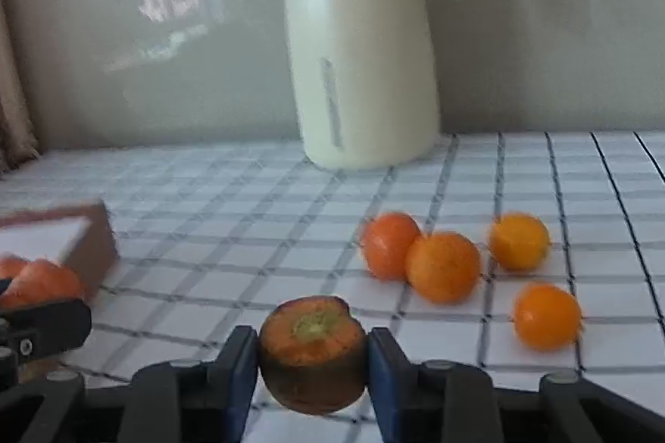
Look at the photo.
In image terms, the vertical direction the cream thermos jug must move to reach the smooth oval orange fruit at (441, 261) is down.
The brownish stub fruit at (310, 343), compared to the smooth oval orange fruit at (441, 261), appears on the left side in the image.
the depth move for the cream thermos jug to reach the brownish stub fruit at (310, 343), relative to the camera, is closer
